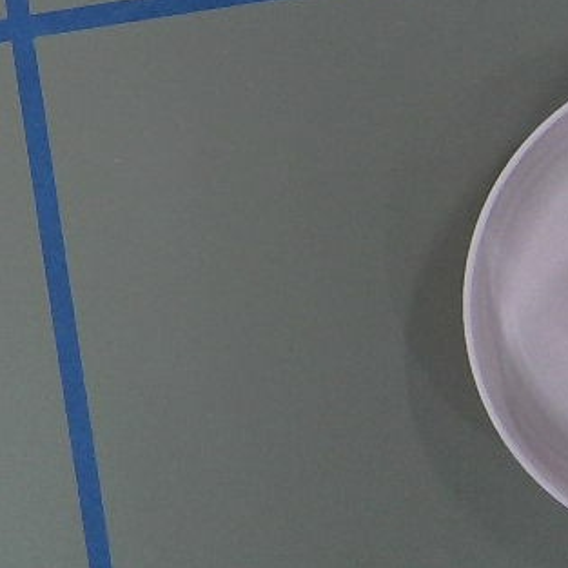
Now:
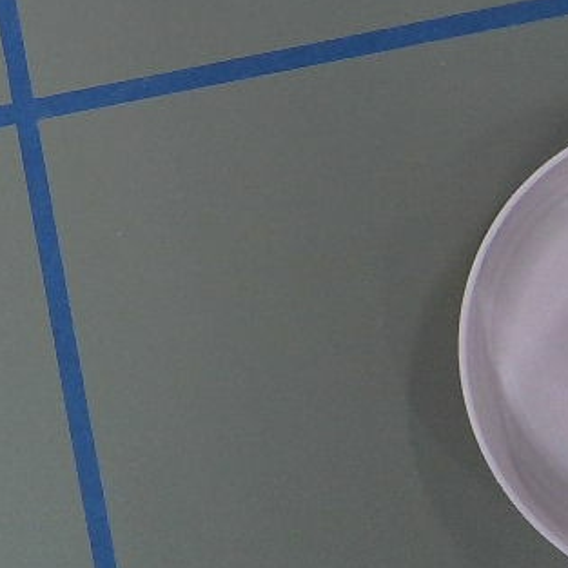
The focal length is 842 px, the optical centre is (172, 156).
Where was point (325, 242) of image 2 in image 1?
[330, 177]
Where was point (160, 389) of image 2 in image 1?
[153, 322]
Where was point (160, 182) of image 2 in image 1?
[161, 108]
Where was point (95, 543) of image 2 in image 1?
[80, 474]
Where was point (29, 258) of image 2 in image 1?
[21, 183]
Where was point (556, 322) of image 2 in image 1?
[562, 268]
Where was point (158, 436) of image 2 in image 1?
[149, 369]
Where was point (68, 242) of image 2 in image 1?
[61, 167]
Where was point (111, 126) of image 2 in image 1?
[111, 47]
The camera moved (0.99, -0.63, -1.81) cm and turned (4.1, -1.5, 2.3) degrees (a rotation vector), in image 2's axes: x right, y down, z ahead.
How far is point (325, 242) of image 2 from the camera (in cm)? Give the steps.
Match in image 1: (330, 177)
Lens distortion: small
Without the rotation = (330, 177) rotated by (-4.1, 1.5, -2.3) degrees = (356, 231)
Shift in x = 356 - 325 = 31 px
Pixels from centre = 356 - 172 = 184 px
Depth = (focal length × move right - pixels from centre × move ahead) / shift = (842 × 0.99 - 184 × (-1.81)) / 31 = (833.58 - (-333.04)) / 31 = 1166.62 / 31 = 37.6 cm
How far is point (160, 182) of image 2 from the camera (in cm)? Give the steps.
Match in image 1: (161, 108)
Lens distortion: small
Without the rotation = (161, 108) rotated by (-4.1, 1.5, -2.3) degrees = (182, 168)
Shift in x = 182 - 160 = 22 px
Pixels from centre = 182 - 172 = 10 px
Depth = (focal length × move right - pixels from centre × move ahead) / shift = (842 × 0.99 - 10 × (-1.81)) / 22 = (833.58 - (-18.1)) / 22 = 851.68 / 22 = 38.7 cm
